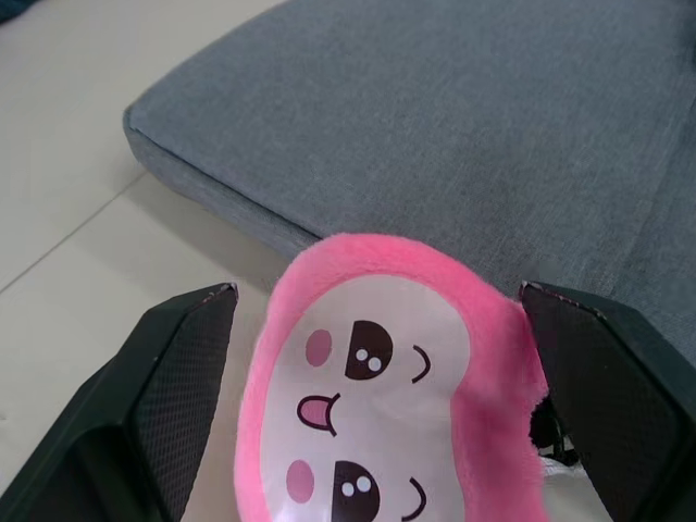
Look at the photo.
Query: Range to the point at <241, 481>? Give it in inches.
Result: 4.0
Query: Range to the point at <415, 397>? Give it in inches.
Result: 4.1
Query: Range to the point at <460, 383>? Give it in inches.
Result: 4.0
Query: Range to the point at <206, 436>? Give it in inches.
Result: 3.3
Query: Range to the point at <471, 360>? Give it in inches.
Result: 4.0
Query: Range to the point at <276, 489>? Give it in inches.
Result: 4.0
